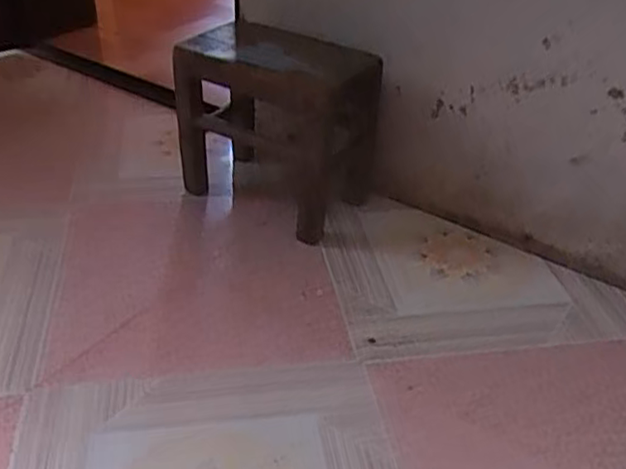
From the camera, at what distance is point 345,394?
0.851m

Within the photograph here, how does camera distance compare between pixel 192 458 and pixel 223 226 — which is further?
pixel 223 226

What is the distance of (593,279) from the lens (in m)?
1.071

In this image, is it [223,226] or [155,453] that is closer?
[155,453]

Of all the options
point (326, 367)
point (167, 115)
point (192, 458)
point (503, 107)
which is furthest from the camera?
point (167, 115)

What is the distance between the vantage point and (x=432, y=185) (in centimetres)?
118.1

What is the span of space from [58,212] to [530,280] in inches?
30.81

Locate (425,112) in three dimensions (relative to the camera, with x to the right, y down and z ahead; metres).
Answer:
(0.187, -0.204, 1.119)

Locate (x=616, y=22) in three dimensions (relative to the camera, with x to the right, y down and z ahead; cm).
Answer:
(40.3, -28.2, 89.6)

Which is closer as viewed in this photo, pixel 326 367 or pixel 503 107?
pixel 326 367

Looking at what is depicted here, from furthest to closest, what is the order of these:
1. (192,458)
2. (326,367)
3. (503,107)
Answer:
(503,107) → (326,367) → (192,458)

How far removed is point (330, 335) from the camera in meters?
0.938

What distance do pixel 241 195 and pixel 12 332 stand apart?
1.617ft

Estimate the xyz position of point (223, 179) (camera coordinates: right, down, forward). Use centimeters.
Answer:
(-17.7, -10.7, 129.4)

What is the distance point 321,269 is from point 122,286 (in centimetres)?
31.4

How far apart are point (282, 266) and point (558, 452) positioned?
1.565 feet

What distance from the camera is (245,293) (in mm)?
1003

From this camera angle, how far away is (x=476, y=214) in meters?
1.158

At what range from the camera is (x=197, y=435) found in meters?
0.788

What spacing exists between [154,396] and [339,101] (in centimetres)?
56.3

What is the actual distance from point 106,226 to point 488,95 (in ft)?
2.275

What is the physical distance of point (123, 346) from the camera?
898 mm

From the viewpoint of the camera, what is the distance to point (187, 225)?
1.171 meters
